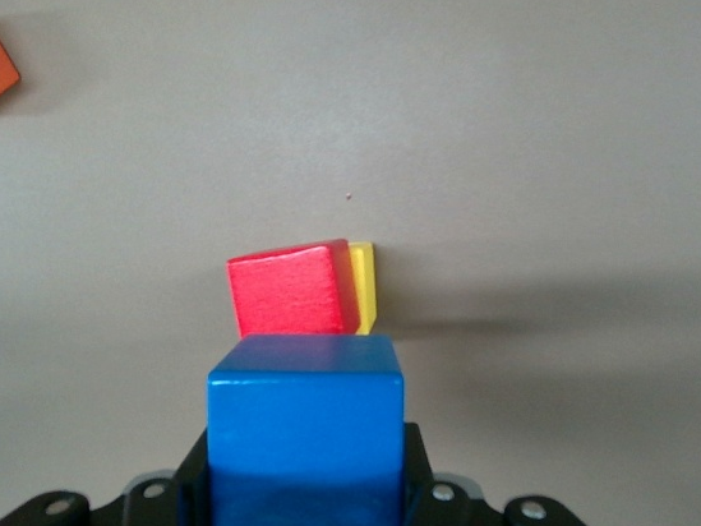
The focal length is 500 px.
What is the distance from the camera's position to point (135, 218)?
33.8cm

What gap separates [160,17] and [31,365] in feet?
0.876

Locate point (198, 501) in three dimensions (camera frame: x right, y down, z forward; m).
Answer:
(-0.038, 0.059, 0.121)

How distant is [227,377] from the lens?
0.128 m

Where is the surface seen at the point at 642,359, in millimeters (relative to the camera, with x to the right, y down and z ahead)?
(176, 58, 294)

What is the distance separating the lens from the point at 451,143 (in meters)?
0.298

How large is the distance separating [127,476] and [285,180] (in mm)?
250

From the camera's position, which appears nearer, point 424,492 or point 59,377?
point 424,492

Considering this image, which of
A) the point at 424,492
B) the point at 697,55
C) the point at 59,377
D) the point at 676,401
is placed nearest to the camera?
the point at 424,492

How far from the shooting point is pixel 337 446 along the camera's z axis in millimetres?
128

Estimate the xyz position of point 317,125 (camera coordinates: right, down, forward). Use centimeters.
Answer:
(-2.1, -8.6, 31.0)

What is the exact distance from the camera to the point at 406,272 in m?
0.311

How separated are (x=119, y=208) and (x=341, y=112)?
0.545 feet

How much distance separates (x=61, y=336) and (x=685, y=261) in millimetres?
415

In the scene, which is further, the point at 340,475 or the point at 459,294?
the point at 459,294

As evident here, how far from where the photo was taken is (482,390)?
0.312 meters

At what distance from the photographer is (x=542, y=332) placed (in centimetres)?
30.2

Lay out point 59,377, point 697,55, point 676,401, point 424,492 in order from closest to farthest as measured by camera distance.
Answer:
point 424,492 → point 697,55 → point 676,401 → point 59,377

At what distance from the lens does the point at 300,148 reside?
313mm

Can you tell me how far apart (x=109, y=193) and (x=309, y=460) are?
28.0cm

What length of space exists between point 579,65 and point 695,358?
184mm

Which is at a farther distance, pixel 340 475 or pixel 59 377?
pixel 59 377

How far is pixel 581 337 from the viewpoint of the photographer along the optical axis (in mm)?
298
